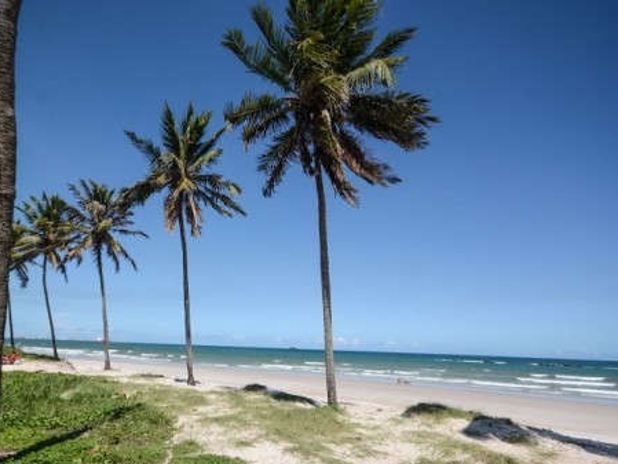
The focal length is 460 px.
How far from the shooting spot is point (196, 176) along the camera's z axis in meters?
20.0

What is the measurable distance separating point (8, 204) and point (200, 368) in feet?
150

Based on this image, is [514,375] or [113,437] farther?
[514,375]

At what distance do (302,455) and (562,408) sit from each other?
72.8ft

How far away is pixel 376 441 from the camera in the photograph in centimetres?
1011

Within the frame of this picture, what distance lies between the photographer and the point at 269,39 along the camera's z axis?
13.7 metres

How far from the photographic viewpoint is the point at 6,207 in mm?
6706

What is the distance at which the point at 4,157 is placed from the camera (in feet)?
22.2

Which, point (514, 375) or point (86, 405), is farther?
point (514, 375)

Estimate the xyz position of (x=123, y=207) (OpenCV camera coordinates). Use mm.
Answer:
(-8758, -1175, 20905)

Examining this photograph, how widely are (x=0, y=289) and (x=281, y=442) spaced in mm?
6021

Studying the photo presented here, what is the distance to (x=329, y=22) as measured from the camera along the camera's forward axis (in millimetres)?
13039

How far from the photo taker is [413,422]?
12055 millimetres

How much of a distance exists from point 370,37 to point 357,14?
783mm

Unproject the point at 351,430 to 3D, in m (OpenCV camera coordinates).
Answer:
(0.99, 4.68, 10.94)

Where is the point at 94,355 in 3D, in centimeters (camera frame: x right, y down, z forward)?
(-3539, 2039, 7275)

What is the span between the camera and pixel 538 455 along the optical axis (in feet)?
32.0

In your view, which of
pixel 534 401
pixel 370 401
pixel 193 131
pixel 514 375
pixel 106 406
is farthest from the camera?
pixel 514 375

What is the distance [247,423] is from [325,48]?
10.0 meters

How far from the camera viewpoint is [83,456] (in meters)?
7.62

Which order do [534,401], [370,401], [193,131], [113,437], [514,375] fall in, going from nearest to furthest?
[113,437]
[193,131]
[370,401]
[534,401]
[514,375]

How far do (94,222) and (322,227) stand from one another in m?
19.6
